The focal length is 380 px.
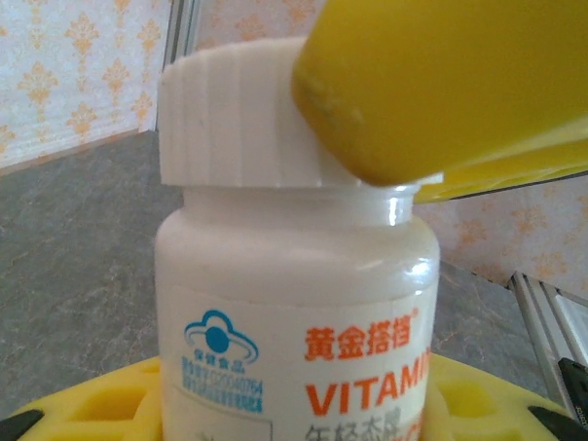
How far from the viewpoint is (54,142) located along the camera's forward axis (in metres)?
0.55

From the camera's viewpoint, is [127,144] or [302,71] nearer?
[302,71]

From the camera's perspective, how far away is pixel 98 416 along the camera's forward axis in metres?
0.07

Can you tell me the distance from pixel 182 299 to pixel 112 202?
49.1 cm

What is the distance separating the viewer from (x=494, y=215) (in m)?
0.67

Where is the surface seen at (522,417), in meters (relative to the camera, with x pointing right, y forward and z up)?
(0.037, 0.062, -0.032)

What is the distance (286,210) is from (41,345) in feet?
1.11

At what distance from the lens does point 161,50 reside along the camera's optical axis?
690mm

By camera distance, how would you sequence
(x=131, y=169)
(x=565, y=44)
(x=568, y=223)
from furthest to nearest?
(x=568, y=223) > (x=131, y=169) > (x=565, y=44)

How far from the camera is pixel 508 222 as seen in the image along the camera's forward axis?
66.7cm

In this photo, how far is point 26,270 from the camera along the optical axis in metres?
0.36

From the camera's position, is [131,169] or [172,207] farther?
[131,169]

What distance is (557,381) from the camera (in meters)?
0.46

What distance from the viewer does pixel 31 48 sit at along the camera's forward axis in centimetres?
46.2

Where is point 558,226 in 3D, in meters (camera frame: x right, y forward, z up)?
(0.444, 0.644, -0.010)

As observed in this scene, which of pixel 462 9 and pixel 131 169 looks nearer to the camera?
pixel 462 9

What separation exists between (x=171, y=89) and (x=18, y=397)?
1.020ft

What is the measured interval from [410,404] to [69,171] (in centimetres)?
57.5

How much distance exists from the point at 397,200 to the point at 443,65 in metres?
0.02

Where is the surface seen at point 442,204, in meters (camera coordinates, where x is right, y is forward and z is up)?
(0.266, 0.690, 0.028)

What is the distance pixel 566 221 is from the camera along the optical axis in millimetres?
638

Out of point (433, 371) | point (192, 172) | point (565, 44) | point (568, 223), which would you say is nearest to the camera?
point (565, 44)
